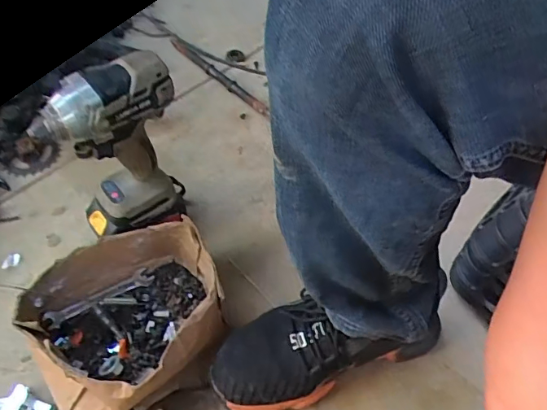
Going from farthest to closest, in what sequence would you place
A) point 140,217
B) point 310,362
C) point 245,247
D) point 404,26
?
point 245,247 > point 140,217 > point 310,362 > point 404,26

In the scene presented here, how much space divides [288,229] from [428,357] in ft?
1.07

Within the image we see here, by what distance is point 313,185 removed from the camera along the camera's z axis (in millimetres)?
297

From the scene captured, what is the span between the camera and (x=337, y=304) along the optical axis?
1.354ft

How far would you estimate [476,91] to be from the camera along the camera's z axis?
0.613 feet

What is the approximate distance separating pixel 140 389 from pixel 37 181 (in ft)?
1.38

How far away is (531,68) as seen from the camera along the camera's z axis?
0.18 meters

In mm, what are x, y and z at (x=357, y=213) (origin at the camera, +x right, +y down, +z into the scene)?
(51, 5, 291)

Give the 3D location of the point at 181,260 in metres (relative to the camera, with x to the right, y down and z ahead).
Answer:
(-0.120, 0.072, 0.621)

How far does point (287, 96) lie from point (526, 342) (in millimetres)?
158

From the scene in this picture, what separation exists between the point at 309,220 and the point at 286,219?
1.7 centimetres

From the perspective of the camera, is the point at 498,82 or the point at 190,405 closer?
the point at 498,82

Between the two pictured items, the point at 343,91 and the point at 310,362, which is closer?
the point at 343,91

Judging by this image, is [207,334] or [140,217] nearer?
[207,334]

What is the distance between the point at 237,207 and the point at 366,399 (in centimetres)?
31.3

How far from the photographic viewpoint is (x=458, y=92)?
18.6cm

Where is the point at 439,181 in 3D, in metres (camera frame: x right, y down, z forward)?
(0.088, -0.012, 0.253)

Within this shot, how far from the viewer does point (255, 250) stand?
666 mm

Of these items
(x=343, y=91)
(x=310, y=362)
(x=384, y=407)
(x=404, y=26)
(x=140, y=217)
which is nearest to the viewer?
(x=404, y=26)

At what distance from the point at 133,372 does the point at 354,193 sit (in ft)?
1.24

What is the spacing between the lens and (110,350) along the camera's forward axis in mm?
557

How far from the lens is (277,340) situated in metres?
0.50

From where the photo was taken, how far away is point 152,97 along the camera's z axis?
498 millimetres
